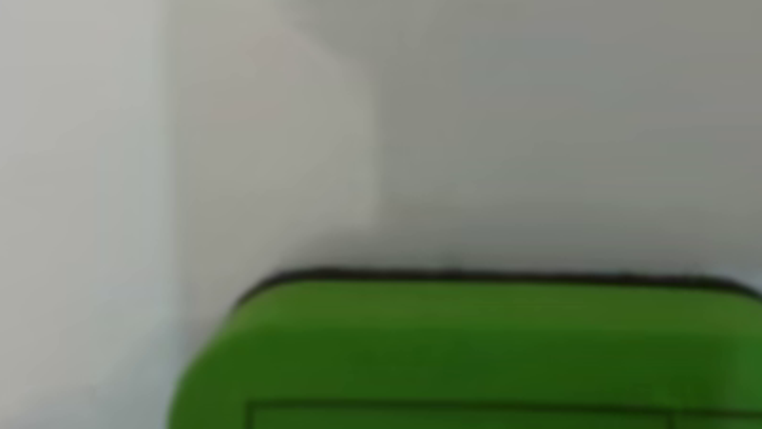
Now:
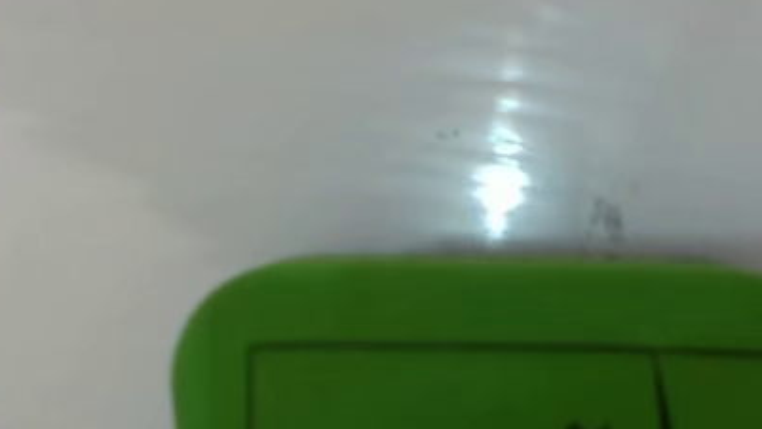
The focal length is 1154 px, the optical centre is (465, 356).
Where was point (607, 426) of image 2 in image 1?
moved
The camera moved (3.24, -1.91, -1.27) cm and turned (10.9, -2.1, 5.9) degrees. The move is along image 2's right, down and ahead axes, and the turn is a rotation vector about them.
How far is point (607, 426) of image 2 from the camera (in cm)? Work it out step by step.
In image 1: it moved, so can't triangulate
Estimated depth ≈ 9.3 cm
